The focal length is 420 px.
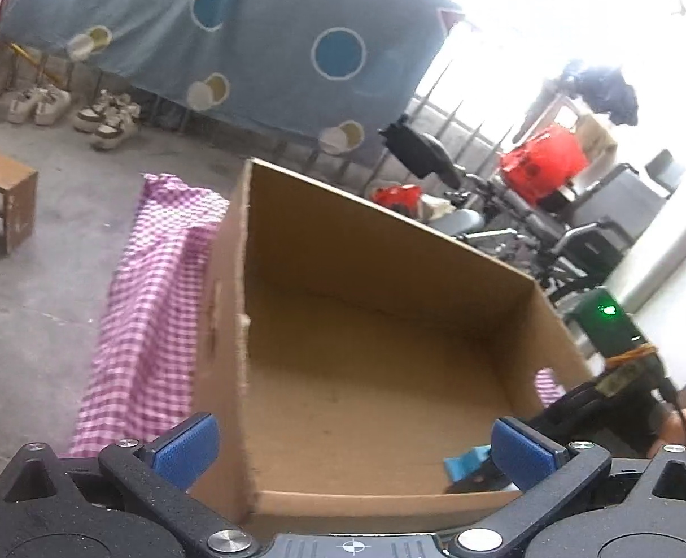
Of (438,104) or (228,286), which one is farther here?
(438,104)

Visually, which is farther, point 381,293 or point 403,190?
point 403,190

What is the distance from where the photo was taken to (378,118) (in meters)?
1.636

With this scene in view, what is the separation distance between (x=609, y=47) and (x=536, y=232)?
138.5 centimetres

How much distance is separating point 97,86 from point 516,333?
67.45 inches

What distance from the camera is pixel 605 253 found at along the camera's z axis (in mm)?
1193

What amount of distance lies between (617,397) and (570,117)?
196.7cm

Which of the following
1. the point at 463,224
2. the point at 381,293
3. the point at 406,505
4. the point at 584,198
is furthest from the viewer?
the point at 584,198

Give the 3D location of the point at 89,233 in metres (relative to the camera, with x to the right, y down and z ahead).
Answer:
(-0.657, -0.133, 0.959)

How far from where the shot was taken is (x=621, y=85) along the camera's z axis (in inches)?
46.79

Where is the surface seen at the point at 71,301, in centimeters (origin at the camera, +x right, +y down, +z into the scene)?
(-59.2, 3.4, 78.8)

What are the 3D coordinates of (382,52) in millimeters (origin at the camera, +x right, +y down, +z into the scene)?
(144, -873, 1462)

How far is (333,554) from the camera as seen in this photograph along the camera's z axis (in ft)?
0.185

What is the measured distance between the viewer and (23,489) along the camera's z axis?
0.069 meters

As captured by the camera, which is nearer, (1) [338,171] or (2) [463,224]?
(2) [463,224]

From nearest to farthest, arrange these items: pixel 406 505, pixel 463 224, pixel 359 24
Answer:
pixel 406 505 → pixel 463 224 → pixel 359 24

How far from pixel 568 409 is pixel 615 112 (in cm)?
155.8

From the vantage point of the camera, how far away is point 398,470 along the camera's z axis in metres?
0.309

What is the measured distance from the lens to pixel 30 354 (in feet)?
2.116

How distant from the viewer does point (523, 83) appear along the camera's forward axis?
1.625 meters

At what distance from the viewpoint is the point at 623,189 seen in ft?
4.703

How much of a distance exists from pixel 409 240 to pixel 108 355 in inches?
11.09

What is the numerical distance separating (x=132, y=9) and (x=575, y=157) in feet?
5.504
